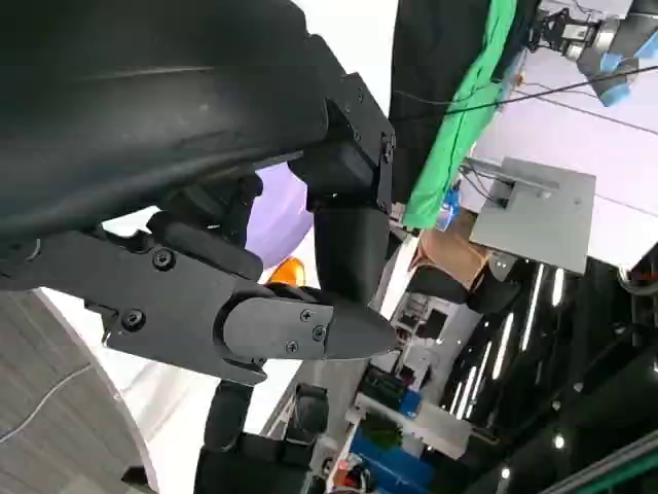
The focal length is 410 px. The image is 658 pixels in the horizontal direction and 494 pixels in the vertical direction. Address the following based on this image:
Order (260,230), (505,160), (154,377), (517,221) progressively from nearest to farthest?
(154,377) → (260,230) → (517,221) → (505,160)

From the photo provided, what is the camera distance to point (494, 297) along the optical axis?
197.0 cm

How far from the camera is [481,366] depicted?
528.3 centimetres

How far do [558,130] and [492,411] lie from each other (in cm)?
424.6

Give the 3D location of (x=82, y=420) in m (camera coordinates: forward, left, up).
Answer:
(1.289, 0.810, -0.556)

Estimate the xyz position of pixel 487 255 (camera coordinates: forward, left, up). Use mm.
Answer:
(1325, -502, -24)

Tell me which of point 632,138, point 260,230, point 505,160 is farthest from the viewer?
point 632,138

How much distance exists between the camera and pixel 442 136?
33.25 inches

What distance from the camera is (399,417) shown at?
5241 millimetres

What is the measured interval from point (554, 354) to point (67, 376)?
441.3 centimetres

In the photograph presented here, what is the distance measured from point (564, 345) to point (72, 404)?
4.449 metres

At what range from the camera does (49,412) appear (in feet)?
3.763

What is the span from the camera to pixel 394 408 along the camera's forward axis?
5287mm

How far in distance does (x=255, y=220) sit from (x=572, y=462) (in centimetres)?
379.6

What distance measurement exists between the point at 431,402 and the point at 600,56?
16.469 ft

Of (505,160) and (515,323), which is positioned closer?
(505,160)

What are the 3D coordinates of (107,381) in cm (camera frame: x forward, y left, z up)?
(28.7, 16.2, -9.6)

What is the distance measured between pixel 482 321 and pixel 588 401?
2338 mm

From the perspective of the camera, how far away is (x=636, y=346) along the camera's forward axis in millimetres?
3232

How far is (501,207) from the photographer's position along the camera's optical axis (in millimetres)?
1400

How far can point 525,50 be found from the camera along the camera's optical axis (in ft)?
4.636

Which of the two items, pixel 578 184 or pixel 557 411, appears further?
pixel 557 411

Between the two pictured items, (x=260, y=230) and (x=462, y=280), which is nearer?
(x=260, y=230)
